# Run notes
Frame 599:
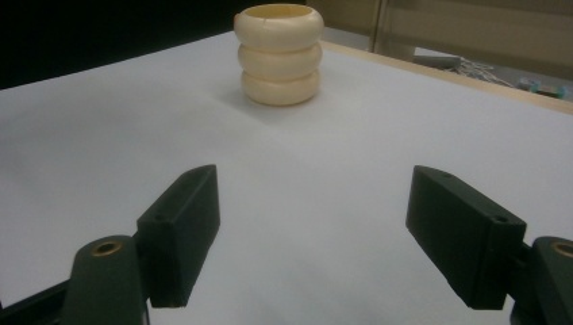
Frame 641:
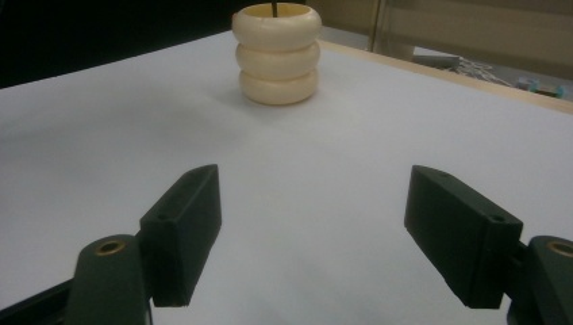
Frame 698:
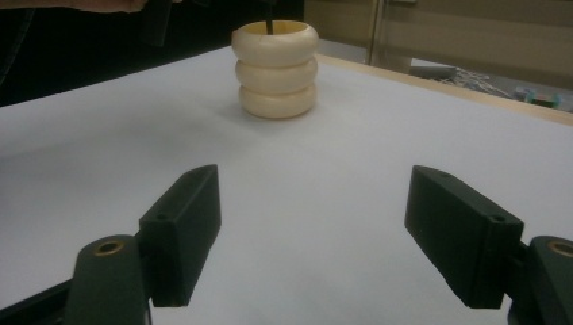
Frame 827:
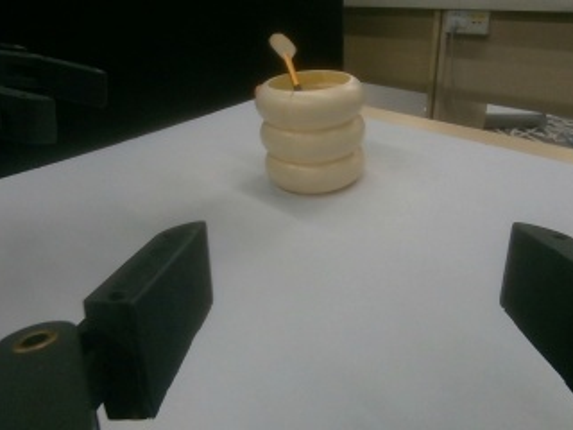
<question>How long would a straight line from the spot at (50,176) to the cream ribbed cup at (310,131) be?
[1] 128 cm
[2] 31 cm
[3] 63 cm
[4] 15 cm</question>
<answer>[2]</answer>
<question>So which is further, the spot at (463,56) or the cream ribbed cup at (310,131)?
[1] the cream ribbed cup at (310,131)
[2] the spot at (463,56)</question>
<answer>[2]</answer>
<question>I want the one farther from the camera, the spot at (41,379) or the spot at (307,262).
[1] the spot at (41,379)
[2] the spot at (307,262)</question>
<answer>[2]</answer>
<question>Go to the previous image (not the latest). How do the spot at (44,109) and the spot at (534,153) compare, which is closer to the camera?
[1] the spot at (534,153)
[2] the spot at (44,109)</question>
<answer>[1]</answer>
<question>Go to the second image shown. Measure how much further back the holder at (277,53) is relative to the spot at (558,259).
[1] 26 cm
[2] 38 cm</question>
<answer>[1]</answer>
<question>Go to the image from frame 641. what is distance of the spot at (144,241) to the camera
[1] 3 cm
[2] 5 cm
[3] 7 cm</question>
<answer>[3]</answer>
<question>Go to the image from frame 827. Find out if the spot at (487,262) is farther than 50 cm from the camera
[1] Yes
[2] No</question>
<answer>[2]</answer>
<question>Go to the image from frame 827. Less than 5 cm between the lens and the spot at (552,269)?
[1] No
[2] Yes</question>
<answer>[1]</answer>
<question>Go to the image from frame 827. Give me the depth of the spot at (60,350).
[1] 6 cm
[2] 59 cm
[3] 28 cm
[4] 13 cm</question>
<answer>[1]</answer>
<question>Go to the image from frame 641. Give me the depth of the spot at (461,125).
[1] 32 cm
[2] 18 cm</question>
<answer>[1]</answer>
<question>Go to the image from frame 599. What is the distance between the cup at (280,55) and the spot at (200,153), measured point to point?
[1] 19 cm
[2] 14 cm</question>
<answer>[2]</answer>
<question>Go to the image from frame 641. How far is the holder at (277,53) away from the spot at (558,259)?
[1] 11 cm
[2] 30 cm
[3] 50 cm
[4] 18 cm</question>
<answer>[2]</answer>
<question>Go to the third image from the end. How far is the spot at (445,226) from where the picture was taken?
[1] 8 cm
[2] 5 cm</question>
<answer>[1]</answer>
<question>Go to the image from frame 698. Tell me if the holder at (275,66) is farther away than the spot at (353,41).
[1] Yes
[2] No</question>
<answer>[2]</answer>
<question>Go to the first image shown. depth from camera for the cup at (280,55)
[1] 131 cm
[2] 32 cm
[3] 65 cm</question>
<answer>[2]</answer>
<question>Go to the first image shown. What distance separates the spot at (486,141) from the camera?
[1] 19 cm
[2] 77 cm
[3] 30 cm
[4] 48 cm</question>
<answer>[3]</answer>
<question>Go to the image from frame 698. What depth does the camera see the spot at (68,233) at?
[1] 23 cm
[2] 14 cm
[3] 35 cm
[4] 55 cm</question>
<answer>[1]</answer>
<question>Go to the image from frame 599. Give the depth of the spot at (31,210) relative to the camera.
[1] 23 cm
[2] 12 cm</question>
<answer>[1]</answer>
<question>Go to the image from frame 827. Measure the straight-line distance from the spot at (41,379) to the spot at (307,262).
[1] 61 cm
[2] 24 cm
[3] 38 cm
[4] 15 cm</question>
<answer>[2]</answer>
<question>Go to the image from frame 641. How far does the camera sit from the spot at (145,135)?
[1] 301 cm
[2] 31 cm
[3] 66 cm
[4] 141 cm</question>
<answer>[2]</answer>
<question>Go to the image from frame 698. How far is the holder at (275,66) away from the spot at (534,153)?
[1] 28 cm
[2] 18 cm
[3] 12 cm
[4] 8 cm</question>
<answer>[1]</answer>
